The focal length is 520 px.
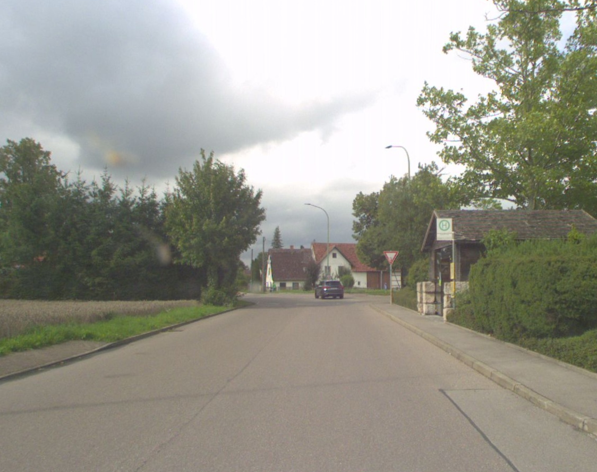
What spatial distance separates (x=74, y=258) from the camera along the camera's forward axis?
115 feet

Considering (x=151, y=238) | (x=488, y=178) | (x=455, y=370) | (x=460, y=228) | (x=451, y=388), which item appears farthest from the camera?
(x=151, y=238)

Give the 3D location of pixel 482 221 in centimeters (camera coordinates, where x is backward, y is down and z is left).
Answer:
(-1723, -45, -632)

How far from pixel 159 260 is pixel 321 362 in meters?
27.3

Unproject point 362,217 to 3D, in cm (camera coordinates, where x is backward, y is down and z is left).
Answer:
(-4830, -165, -615)

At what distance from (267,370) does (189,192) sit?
80.5 feet

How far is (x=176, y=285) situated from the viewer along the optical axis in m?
36.0

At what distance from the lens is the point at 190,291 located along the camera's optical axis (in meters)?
35.9

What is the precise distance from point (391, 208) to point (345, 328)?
15182 mm

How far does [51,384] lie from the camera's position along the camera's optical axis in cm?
838

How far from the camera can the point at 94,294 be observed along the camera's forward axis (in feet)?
115

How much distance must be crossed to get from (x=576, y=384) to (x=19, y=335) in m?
11.3

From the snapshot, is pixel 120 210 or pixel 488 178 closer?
pixel 488 178

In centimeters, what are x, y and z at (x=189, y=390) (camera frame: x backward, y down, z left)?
(-738, 219, 154)

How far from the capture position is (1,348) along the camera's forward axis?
35.4ft

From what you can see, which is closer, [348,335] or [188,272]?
[348,335]

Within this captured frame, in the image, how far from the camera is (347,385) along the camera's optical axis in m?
7.33

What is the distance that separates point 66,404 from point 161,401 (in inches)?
48.8

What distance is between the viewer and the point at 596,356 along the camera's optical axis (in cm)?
665

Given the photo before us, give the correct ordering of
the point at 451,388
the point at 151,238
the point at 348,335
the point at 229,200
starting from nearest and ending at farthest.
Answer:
1. the point at 451,388
2. the point at 348,335
3. the point at 229,200
4. the point at 151,238

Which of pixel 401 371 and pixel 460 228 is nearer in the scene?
pixel 401 371

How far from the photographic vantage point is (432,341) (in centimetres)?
1201

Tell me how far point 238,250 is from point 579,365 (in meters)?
28.3
